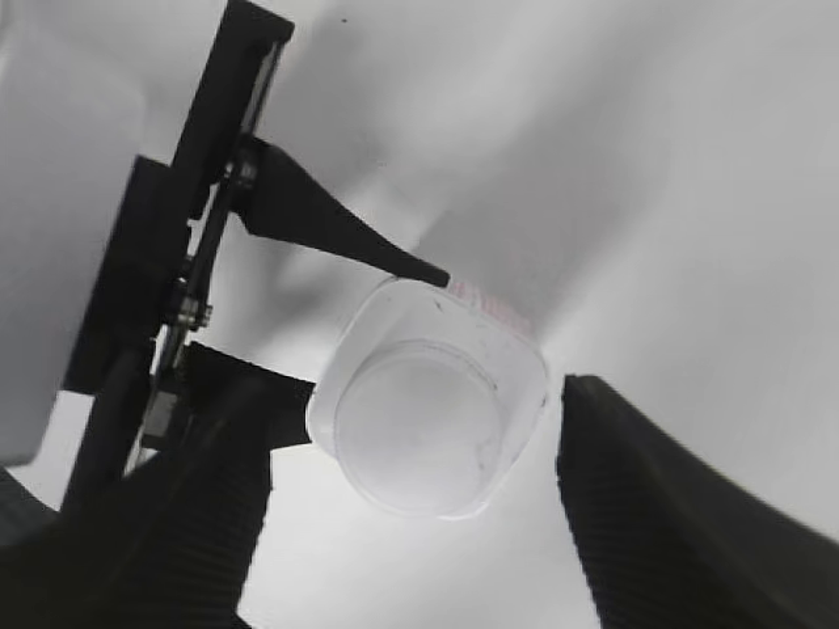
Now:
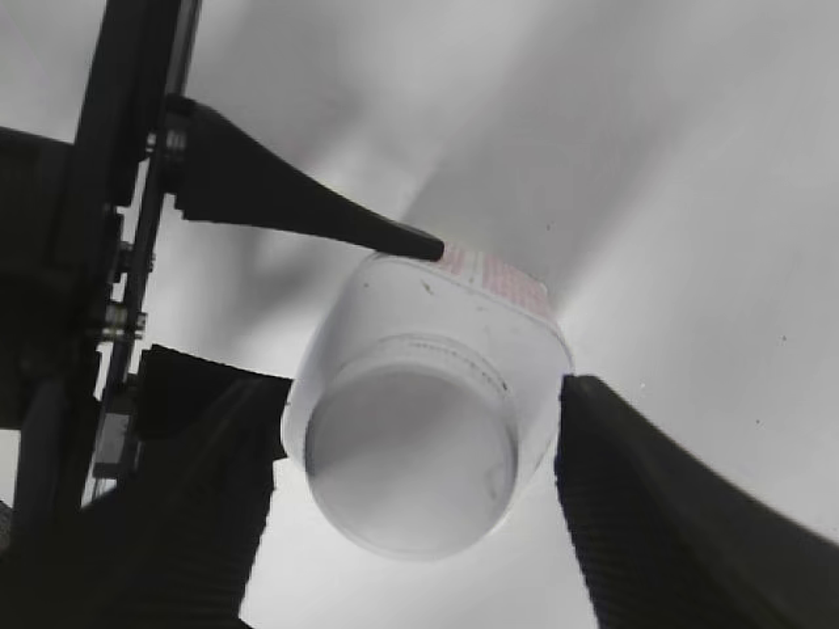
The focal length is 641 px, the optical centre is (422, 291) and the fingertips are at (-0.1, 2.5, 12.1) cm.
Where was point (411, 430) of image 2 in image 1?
[421, 411]
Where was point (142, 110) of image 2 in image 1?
[223, 144]
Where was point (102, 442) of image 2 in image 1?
[152, 416]
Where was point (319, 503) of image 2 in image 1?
[341, 463]
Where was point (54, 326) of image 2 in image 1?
[144, 309]
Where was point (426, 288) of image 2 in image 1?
[437, 306]
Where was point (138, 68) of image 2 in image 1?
[224, 111]
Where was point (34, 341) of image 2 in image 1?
[127, 319]
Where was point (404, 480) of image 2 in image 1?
[411, 450]
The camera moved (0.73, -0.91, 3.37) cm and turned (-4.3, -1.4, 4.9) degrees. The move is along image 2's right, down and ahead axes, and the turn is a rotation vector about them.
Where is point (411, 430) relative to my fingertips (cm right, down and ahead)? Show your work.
In image 1: (421, 411)
Lens distortion: small
Corrected for the turn = (421, 411) rotated by (4.3, 1.4, -4.9) degrees = (445, 361)
Parallax in y = 361 - 430 = -69 px
Pixels from centre = 361 - 291 = 70 px
Depth = (focal length * move down - pixels from centre * move ahead) / parallax = (641 * (-0.91) - 70 * 3.37) / (-69) = (-583.31 - 235.9) / (-69) = -819.21 / (-69) = 11.9 cm
Right of the camera = (x - centre x) * depth / focal length = (411 - 422) * 11.9 / 641 = -0.2 cm
Down from the camera = (y - centre y) * depth / focal length = (430 - 291) * 11.9 / 641 = 2.6 cm
Offset = (right, down, depth) - fingertips = (-0.2, 2.6, 11.9) - (-0.1, 2.5, 12.1) = (-0.1, 0.1, -0.2) cm
Would closing now pinch that exact spot? yes
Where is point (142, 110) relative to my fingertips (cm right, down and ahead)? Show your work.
In image 1: (223, 144)
Lens distortion: small
Corrected for the turn = (223, 144) rotated by (4.3, 1.4, -4.9) degrees = (222, 111)
Parallax in x = 222 - 142 = 80 px
Pixels from centre = 222 - 422 = -200 px
Depth = (focal length * move right - pixels from centre * move ahead) / parallax = (641 * 0.73 - (-200) * 3.37) / 80 = (467.93 - (-674)) / 80 = 1141.93 / 80 = 14.3 cm
Right of the camera = (x - centre x) * depth / focal length = (142 - 422) * 14.3 / 641 = -6.2 cm
Down from the camera = (y - centre y) * depth / focal length = (110 - 291) * 14.3 / 641 = -4.0 cm
Offset = (right, down, depth) - fingertips = (-6.2, -4.0, 14.3) - (-0.1, 2.5, 12.1) = (-6.1, -6.5, 2.2) cm
Would closing now pinch that exact spot? no
